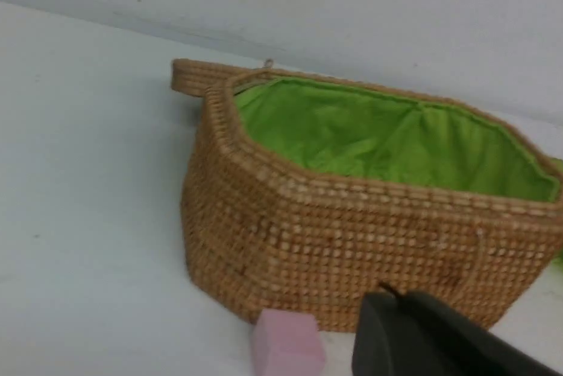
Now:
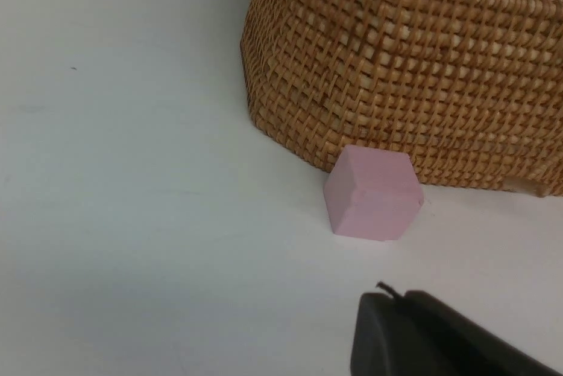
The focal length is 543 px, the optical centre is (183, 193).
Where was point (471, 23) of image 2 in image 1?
[348, 221]
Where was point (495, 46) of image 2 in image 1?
[369, 236]
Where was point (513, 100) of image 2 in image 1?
[393, 272]
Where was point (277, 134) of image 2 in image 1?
[210, 291]
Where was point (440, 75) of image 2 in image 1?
[331, 256]
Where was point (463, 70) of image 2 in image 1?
[348, 252]
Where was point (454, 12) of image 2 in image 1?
[333, 215]
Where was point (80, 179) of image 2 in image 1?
[40, 347]
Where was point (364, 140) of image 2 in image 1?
[279, 302]
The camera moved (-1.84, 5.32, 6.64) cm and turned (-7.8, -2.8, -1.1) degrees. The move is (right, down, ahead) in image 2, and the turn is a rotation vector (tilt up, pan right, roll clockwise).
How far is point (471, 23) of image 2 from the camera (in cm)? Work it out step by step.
In image 1: (348, 221)
Lens distortion: small
Corrected for the turn = (348, 221) rotated by (7.8, 2.8, 1.1) degrees = (378, 150)
Parallax in y = 150 − 23 = 127 px
Pixels from centre = 150 − 193 = -43 px
Depth = (focal length × move down − pixels from centre × move ahead) ÷ parallax = (543 × 5.32 − (-43) × 6.64) ÷ 127 = (2888.76 − (-285.52)) ÷ 127 = 3174.28 ÷ 127 = 25.0 cm
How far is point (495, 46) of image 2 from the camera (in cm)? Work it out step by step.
In image 1: (369, 236)
Lens distortion: small
Corrected for the turn = (369, 236) rotated by (7.8, 2.8, 1.1) degrees = (399, 166)
Parallax in y = 166 − 46 = 120 px
Pixels from centre = 166 − 193 = -27 px
Depth = (focal length × move down − pixels from centre × move ahead) ÷ parallax = (543 × 5.32 − (-27) × 6.64) ÷ 120 = (2888.76 − (-179.28)) ÷ 120 = 3068.04 ÷ 120 = 25.6 cm
